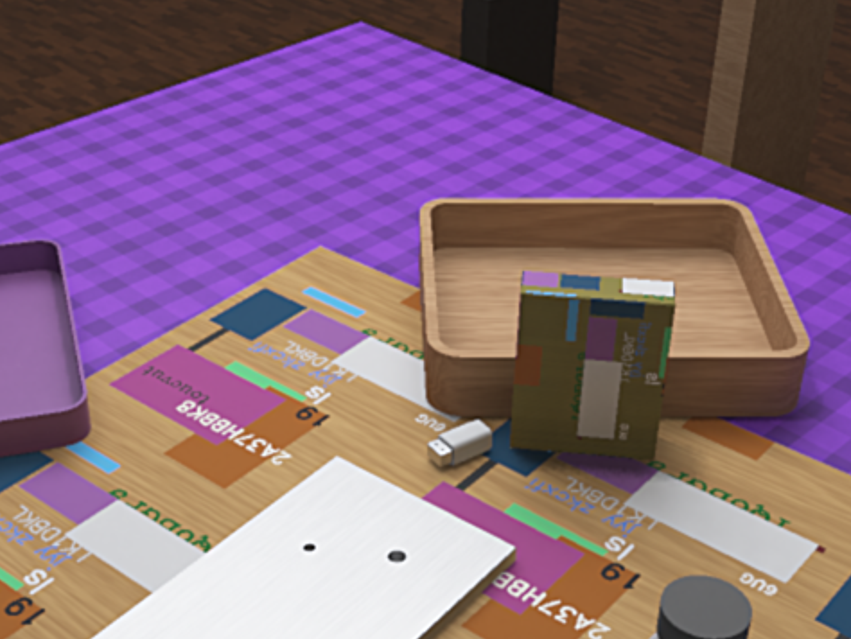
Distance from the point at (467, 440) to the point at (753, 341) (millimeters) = 201 millimeters
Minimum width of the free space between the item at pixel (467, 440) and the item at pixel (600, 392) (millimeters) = 10 millimeters
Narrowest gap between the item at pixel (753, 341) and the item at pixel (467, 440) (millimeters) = 19 millimeters
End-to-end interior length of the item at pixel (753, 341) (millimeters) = 195 millimeters
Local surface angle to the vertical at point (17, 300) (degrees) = 90 degrees
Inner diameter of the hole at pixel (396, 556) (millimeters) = 9 millimeters
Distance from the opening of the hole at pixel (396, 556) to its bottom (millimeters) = 6 millimeters
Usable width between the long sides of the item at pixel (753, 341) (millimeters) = 168 millimeters
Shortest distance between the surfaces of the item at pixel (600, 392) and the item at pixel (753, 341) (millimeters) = 6 millimeters
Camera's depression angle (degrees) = 33 degrees
